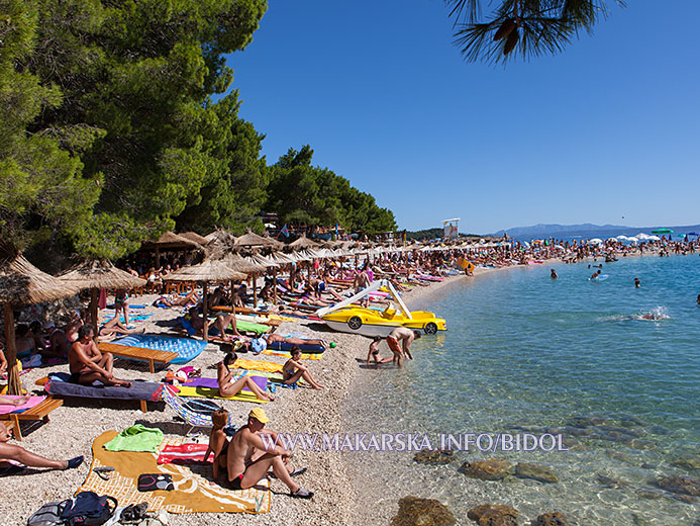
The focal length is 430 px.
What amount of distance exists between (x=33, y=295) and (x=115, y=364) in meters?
2.57

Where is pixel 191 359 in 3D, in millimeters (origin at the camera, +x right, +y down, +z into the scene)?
(-3255, 1985, 8952)

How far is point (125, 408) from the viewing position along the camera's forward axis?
21.2 ft

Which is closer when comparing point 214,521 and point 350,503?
point 214,521

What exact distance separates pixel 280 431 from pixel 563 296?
73.9 feet

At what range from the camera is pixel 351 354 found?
1192cm

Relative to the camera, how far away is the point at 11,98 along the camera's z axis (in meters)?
6.18

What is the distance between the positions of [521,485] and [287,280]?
16880 millimetres

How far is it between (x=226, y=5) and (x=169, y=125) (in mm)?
3320

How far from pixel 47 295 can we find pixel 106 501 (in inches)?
147

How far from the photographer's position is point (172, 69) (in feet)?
29.6

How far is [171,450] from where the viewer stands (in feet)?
17.9

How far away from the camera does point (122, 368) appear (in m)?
8.33

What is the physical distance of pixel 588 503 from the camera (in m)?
5.34

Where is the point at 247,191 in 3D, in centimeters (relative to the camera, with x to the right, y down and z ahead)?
(-634, -443, 2703)

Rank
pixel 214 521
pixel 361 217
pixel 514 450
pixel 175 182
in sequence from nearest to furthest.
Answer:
pixel 214 521 → pixel 514 450 → pixel 175 182 → pixel 361 217

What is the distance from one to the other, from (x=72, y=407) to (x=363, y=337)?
28.6 feet

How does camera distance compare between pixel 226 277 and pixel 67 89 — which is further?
pixel 226 277

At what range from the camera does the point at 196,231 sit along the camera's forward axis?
2325 cm

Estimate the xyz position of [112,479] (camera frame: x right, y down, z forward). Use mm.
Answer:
(-2515, 2299, 4641)

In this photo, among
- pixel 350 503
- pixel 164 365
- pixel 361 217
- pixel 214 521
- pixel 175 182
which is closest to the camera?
pixel 214 521

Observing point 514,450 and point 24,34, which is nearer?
point 24,34

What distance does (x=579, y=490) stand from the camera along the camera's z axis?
5617 millimetres
